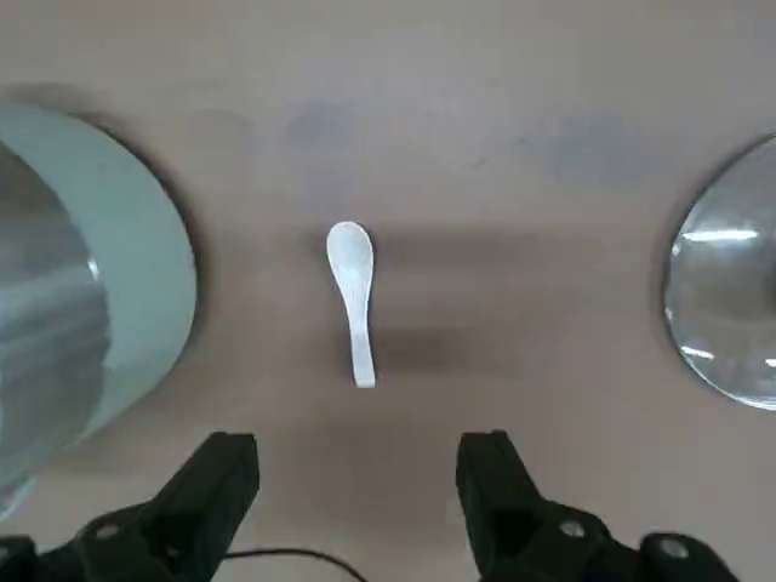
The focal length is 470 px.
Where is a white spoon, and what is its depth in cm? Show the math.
Pixel: (353, 298)
Edges: (350, 221), (352, 370)
Span in pixels = √((352 - 350)² + (370 - 221)²) = 149 px
Real span ≈ 13.1 cm
Distance from the camera = focal length · real span / span in pixels = 470 · 13.1 / 149 = 41.3 cm
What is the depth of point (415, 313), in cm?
39.9
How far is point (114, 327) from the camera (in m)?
0.270
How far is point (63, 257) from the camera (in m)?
0.236
